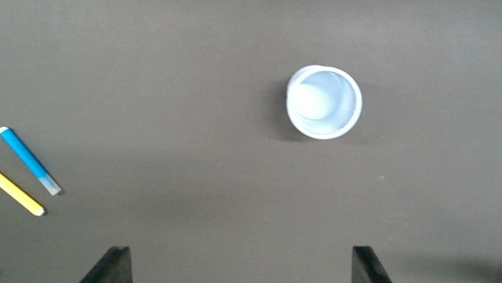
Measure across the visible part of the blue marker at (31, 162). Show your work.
Physical size ≈ 13.6 cm
Edge pixels: (1, 126), (57, 193)
Apparent size = √((57 - 1)² + (193 - 126)²) = 87 px
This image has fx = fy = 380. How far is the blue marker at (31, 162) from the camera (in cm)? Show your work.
Depth = focal length · physical size / apparent size = 380 · 13.6 / 87 = 59.4 cm
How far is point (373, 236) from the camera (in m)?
0.601
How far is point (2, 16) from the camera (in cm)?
57.1
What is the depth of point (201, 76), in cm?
57.1
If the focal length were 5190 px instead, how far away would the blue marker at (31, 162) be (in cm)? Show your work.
Depth = focal length · physical size / apparent size = 5190 · 13.6 / 87 = 811.3 cm
